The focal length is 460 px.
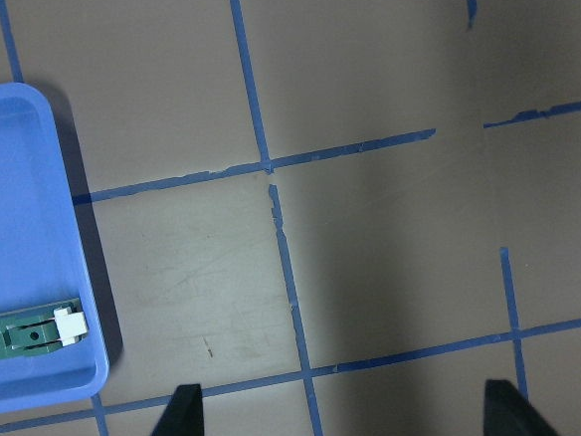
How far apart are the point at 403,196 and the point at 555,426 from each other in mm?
322

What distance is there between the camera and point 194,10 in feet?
1.588

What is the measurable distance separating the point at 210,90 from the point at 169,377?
32.0 centimetres

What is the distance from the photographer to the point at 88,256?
0.508 metres

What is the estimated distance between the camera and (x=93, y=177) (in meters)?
0.501

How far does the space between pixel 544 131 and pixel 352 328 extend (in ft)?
0.978

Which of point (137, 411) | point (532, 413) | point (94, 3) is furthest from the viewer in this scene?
point (137, 411)

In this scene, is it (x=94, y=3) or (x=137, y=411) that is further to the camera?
(x=137, y=411)

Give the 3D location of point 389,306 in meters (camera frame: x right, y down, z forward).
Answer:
(0.110, 0.098, 0.508)

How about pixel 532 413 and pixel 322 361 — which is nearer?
pixel 532 413

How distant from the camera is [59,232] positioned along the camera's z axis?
19.85 inches

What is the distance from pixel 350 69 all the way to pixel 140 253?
0.300 m

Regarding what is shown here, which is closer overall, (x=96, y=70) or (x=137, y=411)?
(x=96, y=70)

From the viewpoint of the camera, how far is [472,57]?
0.483 meters

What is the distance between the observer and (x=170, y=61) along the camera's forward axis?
0.489 meters

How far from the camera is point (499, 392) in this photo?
13.2cm

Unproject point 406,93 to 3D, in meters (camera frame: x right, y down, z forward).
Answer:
(0.123, -0.132, 0.488)

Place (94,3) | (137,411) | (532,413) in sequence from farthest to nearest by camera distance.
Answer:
(137,411)
(94,3)
(532,413)

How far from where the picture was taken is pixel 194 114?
49.4 centimetres

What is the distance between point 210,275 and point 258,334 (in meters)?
0.085

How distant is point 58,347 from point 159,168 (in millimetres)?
211

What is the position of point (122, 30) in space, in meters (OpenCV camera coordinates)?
(-0.174, -0.194, 0.487)

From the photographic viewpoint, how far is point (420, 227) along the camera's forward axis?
50.0 cm
